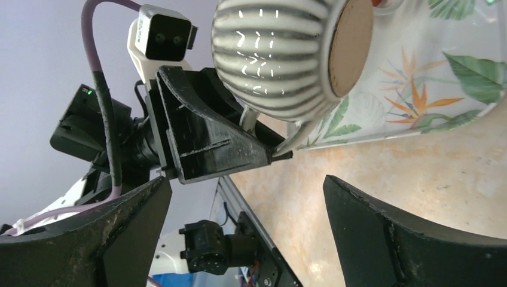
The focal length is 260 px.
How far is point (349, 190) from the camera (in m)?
0.115
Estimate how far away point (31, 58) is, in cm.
53.6
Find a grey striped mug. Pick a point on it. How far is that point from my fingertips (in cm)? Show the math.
Where the fingertips would meet: pixel (246, 181), depth ~ 14.9 cm
Grey striped mug: pixel (291, 44), depth ~ 12.7 cm
Forward = object depth - fingertip depth = 12.7 - 14.9 = -2.2 cm
Right of the fingertips ~ 2.3 cm
Down from the fingertips ~ -7.0 cm
Straight-line distance = sqrt(forward**2 + right**2 + down**2) = sqrt((-2.2)**2 + 2.3**2 + (-7.0)**2) = 7.7 cm
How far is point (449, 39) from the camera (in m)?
0.243
